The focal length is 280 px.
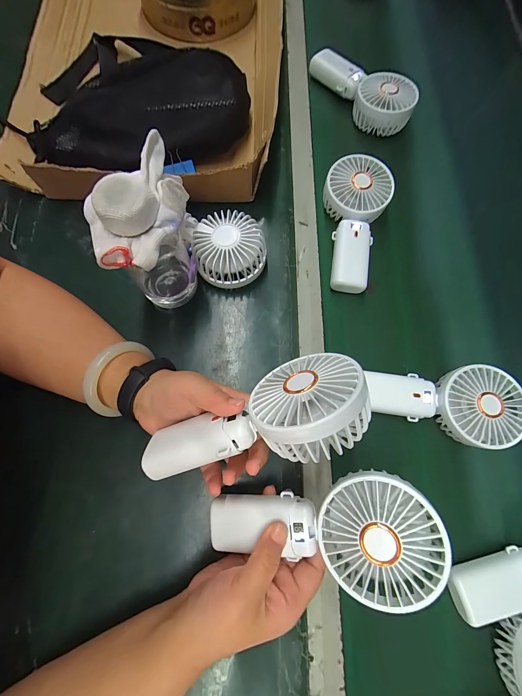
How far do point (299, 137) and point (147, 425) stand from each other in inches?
18.20

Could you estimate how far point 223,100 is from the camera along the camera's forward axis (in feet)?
1.16

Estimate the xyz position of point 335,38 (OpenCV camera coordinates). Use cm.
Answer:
(16.6, -69.2, 62.7)

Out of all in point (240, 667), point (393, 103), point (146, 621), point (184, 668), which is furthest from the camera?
point (393, 103)

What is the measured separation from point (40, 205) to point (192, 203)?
0.632ft

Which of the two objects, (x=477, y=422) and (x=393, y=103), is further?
(x=393, y=103)

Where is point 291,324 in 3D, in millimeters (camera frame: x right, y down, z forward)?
(38, -29, 343)

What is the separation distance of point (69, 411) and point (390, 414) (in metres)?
0.35

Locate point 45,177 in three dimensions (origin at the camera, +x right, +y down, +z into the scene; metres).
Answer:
(-0.256, -0.202, 0.332)

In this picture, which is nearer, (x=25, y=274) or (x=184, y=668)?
(x=184, y=668)

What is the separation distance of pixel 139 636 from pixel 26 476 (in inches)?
7.13

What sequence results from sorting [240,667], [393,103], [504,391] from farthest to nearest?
[393,103], [504,391], [240,667]

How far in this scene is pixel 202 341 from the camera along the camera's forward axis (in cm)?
33.3

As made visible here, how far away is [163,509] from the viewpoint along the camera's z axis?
283 millimetres

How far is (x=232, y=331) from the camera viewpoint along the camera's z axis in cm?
33.6

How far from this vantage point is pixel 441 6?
627mm

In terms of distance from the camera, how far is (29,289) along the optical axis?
27.2cm

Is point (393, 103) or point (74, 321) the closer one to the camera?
point (74, 321)

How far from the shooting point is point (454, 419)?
296 mm

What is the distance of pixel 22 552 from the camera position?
0.26m

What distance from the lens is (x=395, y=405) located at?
30.9 centimetres

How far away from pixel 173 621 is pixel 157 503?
0.10 meters

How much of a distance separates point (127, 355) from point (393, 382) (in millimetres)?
283
